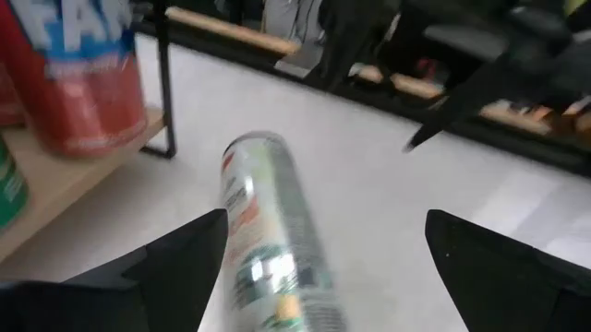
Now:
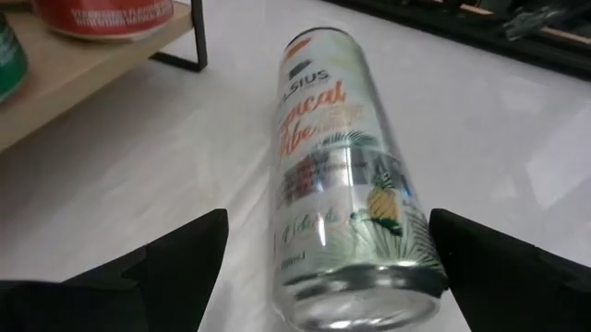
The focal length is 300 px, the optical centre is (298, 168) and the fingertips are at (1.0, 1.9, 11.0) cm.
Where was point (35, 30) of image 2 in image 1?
[29, 148]
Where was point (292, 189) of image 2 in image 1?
[240, 295]
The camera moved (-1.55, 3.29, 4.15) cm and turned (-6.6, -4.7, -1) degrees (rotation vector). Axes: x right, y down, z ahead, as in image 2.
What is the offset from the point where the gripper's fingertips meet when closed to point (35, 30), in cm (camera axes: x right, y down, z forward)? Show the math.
Same point in image 1: (29, 148)
Lens distortion: small
Without the rotation = (29, 148) rotated by (6.6, 4.7, 1) degrees = (68, 111)
Disparity in y = 111 - 30 = 81 px
Pixels from centre = 111 - 168 = -57 px
Depth = (focal length × move down - pixels from centre × move ahead) / disparity = (300 × 3.29 - (-57) × 4.15) / 81 = (987 - (-236.55)) / 81 = 1223.55 / 81 = 15.1 cm
Right of the camera ≈ -13.4 cm
Down from the camera ≈ -7.0 cm
Offset = (right, down, depth) - fingertips = (-13.4, -7.0, 15.1) - (1.0, 1.9, 11.0) = (-14.4, -8.9, 4.1) cm
If I closed now, would that point be between the fingertips? no
